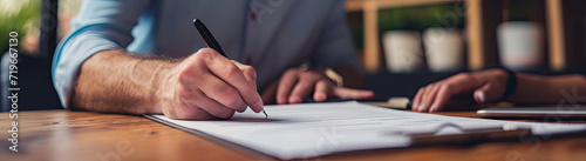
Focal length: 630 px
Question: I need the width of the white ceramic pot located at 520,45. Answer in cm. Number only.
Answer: 14.1

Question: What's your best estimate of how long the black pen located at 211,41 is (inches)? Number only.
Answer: 5.4

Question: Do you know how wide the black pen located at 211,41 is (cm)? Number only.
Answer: 1.0

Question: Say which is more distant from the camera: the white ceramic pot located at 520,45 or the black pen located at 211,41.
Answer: white ceramic pot

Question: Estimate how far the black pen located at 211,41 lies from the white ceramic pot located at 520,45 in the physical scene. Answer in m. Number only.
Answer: 1.232

